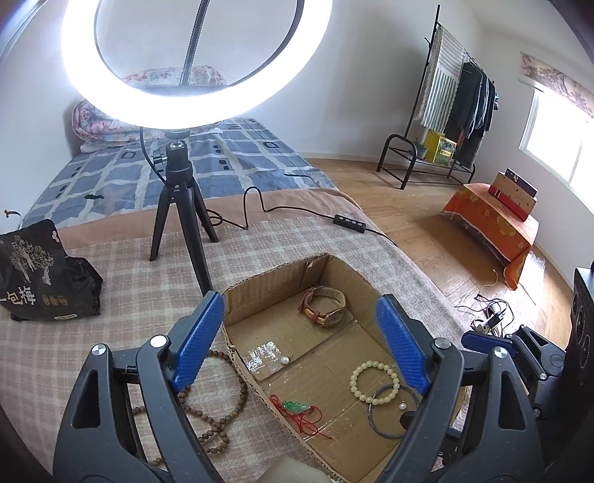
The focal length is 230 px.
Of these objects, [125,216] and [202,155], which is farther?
[202,155]

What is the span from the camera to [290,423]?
0.169 meters

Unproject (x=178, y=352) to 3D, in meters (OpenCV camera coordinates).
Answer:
(-0.044, 0.044, 0.068)

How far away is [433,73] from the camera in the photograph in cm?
122.2

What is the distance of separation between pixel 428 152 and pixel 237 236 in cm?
204.8

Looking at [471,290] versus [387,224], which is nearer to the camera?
[471,290]

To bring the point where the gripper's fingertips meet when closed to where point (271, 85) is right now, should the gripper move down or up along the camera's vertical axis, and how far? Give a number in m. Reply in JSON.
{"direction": "up", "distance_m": 0.184}

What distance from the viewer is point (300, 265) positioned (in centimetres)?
28.4

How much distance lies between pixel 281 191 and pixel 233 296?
0.356 m

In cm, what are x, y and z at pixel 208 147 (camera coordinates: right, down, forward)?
(-33.9, -33.1, 78.5)

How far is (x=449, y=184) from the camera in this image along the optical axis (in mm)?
2238

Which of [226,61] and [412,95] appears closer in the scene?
[226,61]

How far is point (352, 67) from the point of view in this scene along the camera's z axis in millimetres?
1398

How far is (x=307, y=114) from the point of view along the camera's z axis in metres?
1.558

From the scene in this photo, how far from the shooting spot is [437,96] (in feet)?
4.516

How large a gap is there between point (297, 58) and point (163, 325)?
0.339m

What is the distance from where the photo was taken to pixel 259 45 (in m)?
1.079

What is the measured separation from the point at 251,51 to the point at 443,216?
5.764 ft

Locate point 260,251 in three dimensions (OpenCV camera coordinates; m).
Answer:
(-0.061, 0.029, 0.371)

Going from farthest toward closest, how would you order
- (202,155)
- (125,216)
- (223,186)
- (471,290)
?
(471,290), (202,155), (223,186), (125,216)

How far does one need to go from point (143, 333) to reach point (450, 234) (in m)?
1.593

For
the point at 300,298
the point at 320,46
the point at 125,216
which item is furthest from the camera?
the point at 320,46

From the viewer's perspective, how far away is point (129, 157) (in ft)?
2.041

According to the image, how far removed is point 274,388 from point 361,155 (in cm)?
211.2

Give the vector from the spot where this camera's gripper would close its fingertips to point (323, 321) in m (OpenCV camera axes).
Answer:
(0.031, 0.068, 0.126)

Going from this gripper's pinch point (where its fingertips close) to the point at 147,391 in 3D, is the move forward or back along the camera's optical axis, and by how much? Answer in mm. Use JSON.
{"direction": "back", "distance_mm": 85}

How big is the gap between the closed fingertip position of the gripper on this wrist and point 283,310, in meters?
0.165
